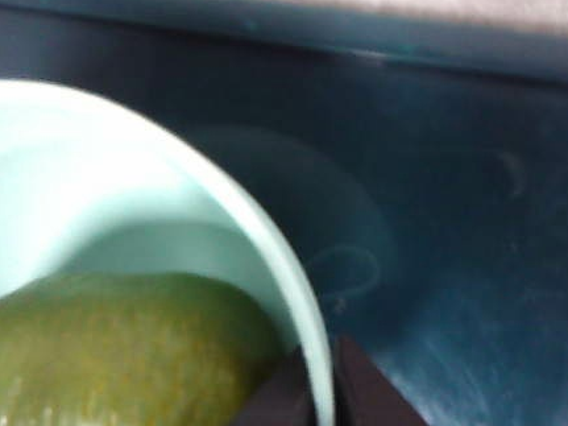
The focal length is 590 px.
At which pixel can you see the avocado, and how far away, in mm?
(91, 388), 119 mm

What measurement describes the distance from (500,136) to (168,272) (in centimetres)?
8.3

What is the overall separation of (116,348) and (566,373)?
0.327 feet

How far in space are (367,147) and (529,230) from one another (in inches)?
1.66

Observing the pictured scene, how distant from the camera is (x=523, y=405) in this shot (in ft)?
0.45

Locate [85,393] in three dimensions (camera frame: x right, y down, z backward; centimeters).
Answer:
(-3.9, 3.5, -11.9)

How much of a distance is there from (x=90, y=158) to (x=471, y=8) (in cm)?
9.5

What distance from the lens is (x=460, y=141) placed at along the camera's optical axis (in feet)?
0.45

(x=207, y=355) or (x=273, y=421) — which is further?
(x=207, y=355)

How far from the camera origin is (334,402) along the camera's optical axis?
0.10 metres

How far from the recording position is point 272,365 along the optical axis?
127mm

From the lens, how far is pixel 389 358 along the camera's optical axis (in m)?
0.14

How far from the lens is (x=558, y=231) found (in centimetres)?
13.2

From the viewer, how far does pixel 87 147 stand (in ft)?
0.45

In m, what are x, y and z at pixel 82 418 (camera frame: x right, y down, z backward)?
(-0.038, 0.039, -0.117)

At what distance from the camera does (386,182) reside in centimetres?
14.1

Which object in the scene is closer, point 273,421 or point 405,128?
point 273,421

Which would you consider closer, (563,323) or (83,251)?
(563,323)
